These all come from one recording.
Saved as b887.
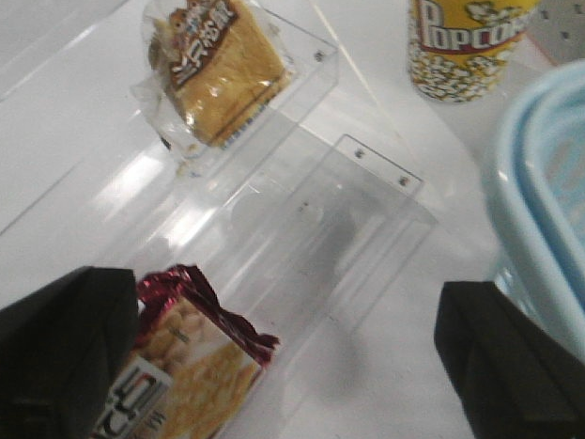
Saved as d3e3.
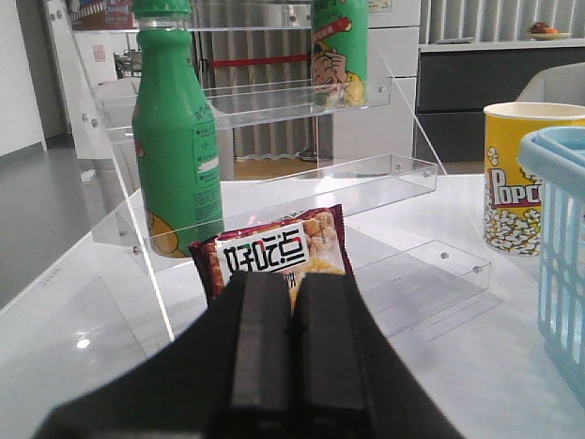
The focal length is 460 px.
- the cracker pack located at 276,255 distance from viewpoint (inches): 14.7
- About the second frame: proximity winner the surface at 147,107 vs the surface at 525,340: surface at 147,107
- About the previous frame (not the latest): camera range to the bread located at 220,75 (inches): 10.8
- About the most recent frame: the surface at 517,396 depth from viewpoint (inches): 14.4
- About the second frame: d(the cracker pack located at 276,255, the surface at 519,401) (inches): 8.6
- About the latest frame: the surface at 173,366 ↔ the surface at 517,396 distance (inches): 14.5
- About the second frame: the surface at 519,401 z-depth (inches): 14.2
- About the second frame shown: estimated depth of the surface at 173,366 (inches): 2.8
